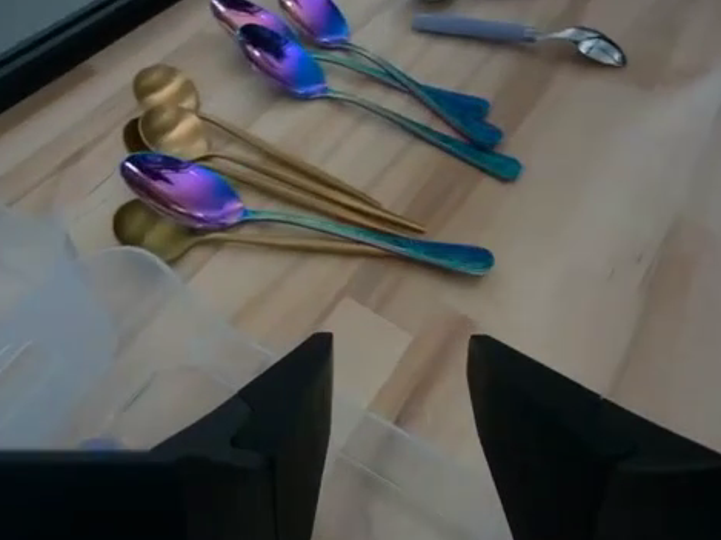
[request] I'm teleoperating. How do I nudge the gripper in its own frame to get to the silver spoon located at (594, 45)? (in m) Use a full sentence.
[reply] Go 0.166 meters to the right, 0.092 meters up and 0.322 meters forward.
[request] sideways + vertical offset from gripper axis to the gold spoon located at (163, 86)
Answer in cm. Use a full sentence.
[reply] The gripper should go 13.6 centimeters to the left and 6.0 centimeters up.
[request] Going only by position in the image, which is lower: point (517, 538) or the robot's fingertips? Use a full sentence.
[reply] Point (517, 538) is lower in the image.
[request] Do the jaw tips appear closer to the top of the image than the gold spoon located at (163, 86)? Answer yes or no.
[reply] No.
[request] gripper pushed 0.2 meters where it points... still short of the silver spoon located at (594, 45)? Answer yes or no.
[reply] Yes.
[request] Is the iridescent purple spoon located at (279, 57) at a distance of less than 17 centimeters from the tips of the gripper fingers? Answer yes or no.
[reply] No.
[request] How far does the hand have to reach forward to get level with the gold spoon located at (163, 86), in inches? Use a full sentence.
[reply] In the pointing direction, the distance still to close between the jaws and the gold spoon located at (163, 86) is 9.2 inches.
